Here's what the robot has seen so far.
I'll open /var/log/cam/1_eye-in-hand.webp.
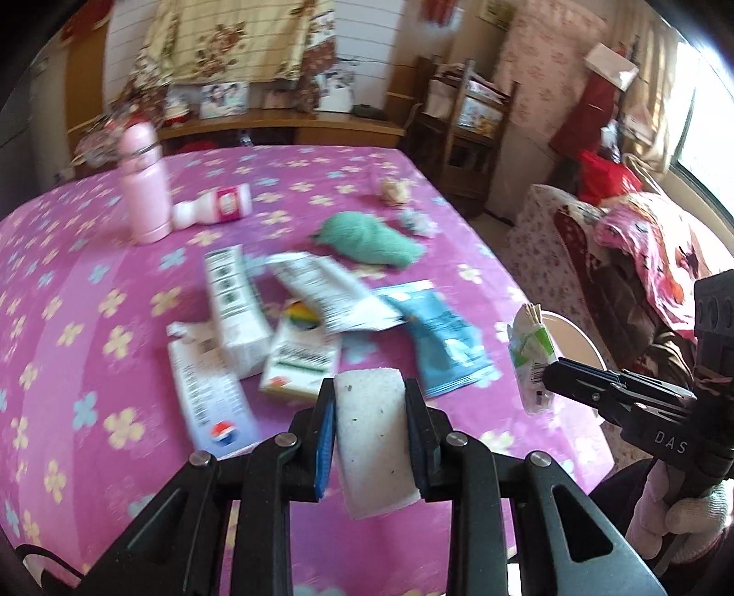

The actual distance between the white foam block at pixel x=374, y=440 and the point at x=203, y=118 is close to 64 inches.
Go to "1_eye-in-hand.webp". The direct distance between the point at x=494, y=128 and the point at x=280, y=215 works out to 58 inches.
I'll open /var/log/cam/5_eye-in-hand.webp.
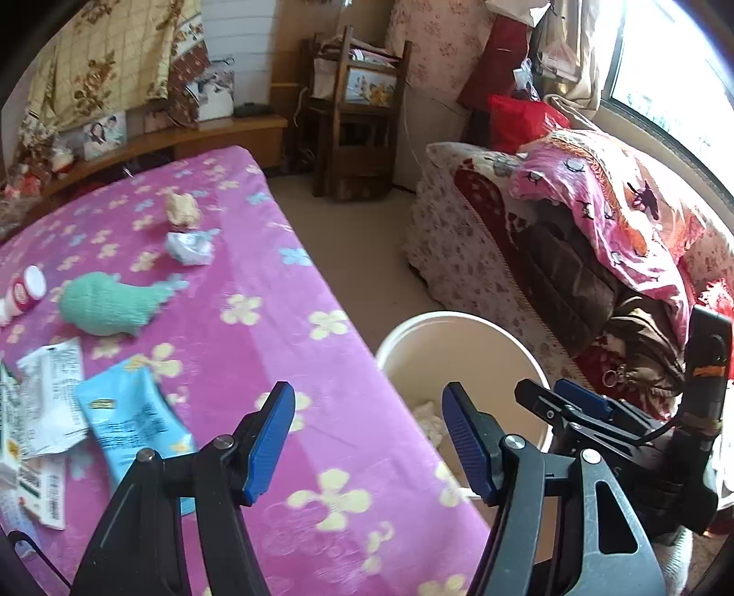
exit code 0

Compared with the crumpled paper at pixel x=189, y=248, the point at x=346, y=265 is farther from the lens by 30 inches.
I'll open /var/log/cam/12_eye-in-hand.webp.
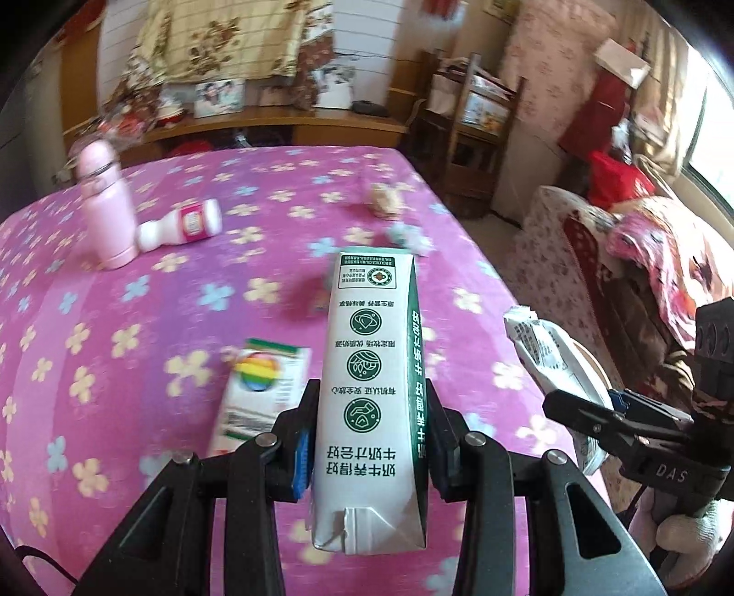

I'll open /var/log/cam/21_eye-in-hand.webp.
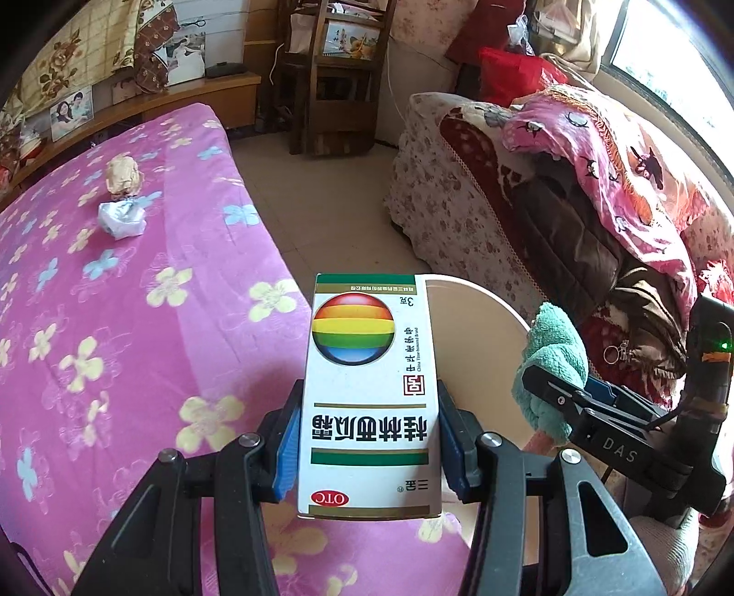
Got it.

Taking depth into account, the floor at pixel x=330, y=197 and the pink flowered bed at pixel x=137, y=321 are 38 inches apart.
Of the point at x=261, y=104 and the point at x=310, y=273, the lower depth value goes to the point at x=310, y=273.
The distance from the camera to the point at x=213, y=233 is 8 inches.
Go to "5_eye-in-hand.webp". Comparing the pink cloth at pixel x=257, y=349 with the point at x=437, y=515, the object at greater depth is the pink cloth at pixel x=257, y=349.
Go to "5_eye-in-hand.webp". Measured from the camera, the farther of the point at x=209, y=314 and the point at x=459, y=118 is the point at x=459, y=118.
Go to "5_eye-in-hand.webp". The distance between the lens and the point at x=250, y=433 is 3 inches.
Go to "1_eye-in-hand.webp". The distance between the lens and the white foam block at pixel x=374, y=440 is 4 inches.
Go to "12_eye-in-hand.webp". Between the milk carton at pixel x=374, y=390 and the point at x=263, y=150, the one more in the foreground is the milk carton at pixel x=374, y=390.
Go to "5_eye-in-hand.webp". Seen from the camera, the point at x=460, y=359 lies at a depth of 18 inches.
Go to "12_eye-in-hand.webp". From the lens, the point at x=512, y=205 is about 57 inches away.
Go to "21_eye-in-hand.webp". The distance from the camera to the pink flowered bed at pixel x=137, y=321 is 6 inches.
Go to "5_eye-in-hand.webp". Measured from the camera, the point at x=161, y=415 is 6 inches away.
